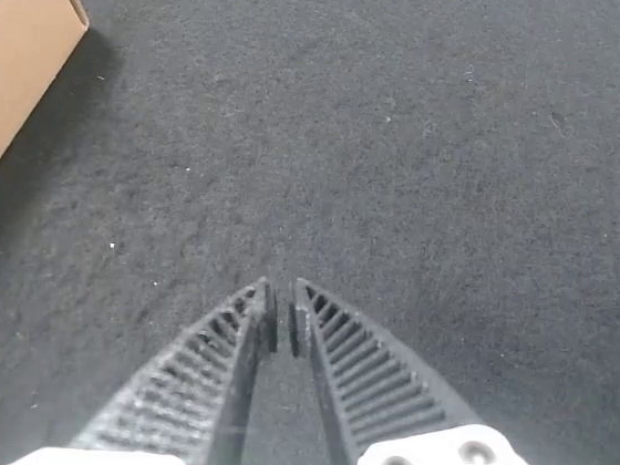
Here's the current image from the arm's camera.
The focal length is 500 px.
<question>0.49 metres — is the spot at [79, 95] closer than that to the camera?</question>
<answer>Yep.</answer>
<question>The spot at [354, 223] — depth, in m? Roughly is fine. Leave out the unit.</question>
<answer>0.20</answer>
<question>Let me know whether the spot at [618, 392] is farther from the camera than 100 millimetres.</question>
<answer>Yep.</answer>
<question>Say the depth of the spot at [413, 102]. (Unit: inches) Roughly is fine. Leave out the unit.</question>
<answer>9</answer>
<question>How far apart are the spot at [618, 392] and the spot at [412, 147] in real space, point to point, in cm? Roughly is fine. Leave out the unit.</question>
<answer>12</answer>
